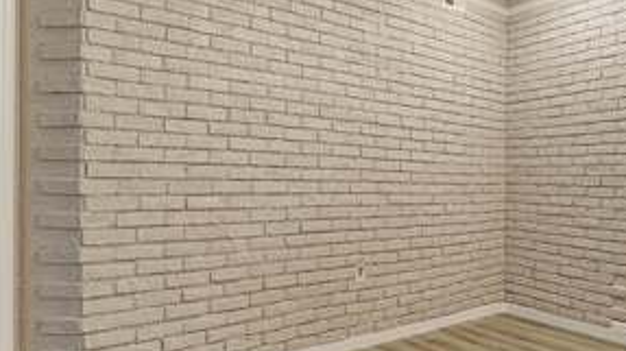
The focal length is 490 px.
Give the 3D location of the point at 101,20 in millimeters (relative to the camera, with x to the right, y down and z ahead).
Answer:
(-938, -730, 2576)

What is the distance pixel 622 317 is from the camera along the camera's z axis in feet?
9.90

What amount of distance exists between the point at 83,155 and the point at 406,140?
6.48 feet

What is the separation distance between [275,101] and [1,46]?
4.12 feet

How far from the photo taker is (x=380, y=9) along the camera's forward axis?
338cm

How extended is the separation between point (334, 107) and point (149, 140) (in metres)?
1.11

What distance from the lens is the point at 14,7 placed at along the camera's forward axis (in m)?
2.59

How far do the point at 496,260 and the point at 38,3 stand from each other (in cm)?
344

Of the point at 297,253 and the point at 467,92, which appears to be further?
the point at 467,92

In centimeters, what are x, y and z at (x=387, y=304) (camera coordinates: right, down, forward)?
(56, 90, 340)

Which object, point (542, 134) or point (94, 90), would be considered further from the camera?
point (542, 134)

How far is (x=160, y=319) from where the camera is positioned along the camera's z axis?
2.70 m

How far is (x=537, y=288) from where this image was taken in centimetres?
364

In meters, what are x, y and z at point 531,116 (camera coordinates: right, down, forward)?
(1.82, -0.49, 3.74)

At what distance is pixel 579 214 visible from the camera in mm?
3330

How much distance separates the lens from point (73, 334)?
2.55m

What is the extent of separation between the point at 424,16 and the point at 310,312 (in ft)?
7.44

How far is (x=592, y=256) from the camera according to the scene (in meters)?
3.22

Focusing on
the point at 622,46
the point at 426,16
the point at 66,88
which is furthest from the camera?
the point at 426,16

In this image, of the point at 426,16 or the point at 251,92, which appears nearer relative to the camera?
the point at 251,92

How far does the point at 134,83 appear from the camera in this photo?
2645 millimetres

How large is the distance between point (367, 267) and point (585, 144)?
1839mm

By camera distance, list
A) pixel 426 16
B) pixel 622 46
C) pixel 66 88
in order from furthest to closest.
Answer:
pixel 426 16 → pixel 622 46 → pixel 66 88
